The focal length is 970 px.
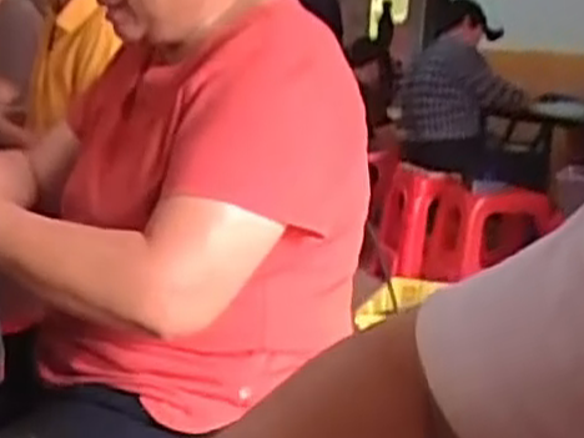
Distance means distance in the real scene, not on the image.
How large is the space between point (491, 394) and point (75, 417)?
0.759 meters

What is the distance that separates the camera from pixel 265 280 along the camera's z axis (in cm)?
99.0

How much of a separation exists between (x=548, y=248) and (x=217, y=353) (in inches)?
28.61

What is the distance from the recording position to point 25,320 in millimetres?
1020

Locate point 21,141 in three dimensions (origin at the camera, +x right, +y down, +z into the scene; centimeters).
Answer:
(-48.0, -13.8, 170.8)

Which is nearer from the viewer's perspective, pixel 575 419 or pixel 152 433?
pixel 575 419

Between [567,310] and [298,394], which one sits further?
[298,394]

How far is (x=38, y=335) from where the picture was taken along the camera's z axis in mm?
1047

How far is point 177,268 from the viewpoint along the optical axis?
89.1 centimetres

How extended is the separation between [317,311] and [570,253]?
806 millimetres

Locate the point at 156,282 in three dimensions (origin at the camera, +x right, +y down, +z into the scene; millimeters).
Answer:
(-125, 59, 888)

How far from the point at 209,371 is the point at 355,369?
0.689 meters

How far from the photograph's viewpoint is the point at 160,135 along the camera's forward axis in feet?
3.122

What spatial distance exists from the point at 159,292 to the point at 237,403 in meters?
0.156

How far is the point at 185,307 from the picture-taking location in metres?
0.911

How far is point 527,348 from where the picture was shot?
0.269 m

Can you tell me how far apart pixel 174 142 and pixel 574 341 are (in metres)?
0.750

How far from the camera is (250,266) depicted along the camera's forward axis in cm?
95.5

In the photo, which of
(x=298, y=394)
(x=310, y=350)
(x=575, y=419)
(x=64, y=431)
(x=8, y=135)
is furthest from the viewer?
(x=8, y=135)

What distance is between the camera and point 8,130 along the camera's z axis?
175.5 cm

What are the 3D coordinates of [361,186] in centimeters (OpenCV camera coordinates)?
(9.1, -4.3, 129.1)

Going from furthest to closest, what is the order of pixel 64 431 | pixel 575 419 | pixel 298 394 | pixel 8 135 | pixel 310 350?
1. pixel 8 135
2. pixel 310 350
3. pixel 64 431
4. pixel 298 394
5. pixel 575 419
